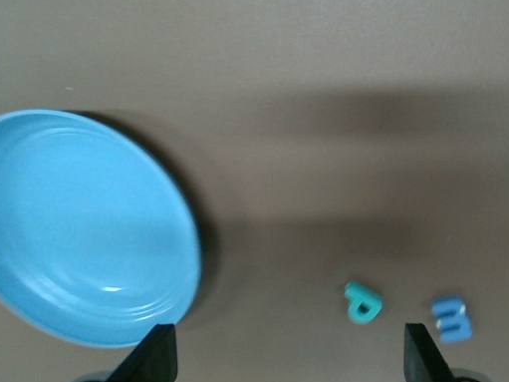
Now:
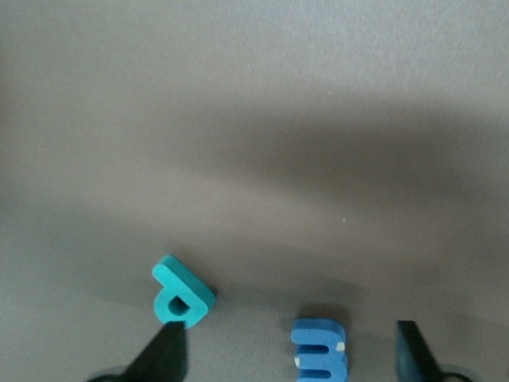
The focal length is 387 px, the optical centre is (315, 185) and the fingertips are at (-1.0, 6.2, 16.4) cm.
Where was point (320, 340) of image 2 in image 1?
[449, 308]
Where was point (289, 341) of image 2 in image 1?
[430, 314]
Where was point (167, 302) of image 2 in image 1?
[356, 309]
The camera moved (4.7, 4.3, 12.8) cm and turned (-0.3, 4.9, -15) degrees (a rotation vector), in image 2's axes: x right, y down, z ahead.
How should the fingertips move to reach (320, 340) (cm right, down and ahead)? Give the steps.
Same point in image 1: (449, 308)
Lens distortion: small
Corrected for the turn = (449, 308) rotated by (0.3, -4.9, 15) degrees = (378, 329)
Parallax in x = 378 - 320 = 58 px
Pixels from centre = 378 - 315 = 63 px
Depth = (focal length * move right - pixels from centre * move ahead) / parallax = (387 * 4.7 - 63 * 12.8) / 58 = (1818.9 - 806.4) / 58 = 1012.5 / 58 = 17.5 cm
Right of the camera = (x - centre x) * depth / focal length = (320 - 315) * 17.5 / 387 = 0.2 cm
Down from the camera = (y - centre y) * depth / focal length = (340 - 185) * 17.5 / 387 = 7.0 cm
Offset = (right, down, depth) - fingertips = (0.2, 7.0, 17.5) - (-1.0, 6.2, 16.4) = (1.2, 0.8, 1.1) cm
Would closing now pinch that exact spot? maybe
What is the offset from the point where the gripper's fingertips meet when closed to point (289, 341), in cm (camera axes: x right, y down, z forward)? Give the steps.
Same point in image 1: (430, 314)
Lens distortion: small
Corrected for the turn = (430, 314) rotated by (0.3, -4.9, 15) degrees = (359, 330)
Parallax in x = 359 - 289 = 70 px
Pixels from centre = 359 - 315 = 44 px
Depth = (focal length * move right - pixels from centre * move ahead) / parallax = (387 * 4.7 - 44 * 12.8) / 70 = (1818.9 - 563.2) / 70 = 1255.7 / 70 = 17.9 cm
Right of the camera = (x - centre x) * depth / focal length = (289 - 315) * 17.9 / 387 = -1.2 cm
Down from the camera = (y - centre y) * depth / focal length = (341 - 185) * 17.9 / 387 = 7.2 cm
Offset = (right, down, depth) - fingertips = (-1.2, 7.2, 17.9) - (-1.0, 6.2, 16.4) = (-0.2, 1.0, 1.5) cm
Would closing now pinch that exact spot? maybe
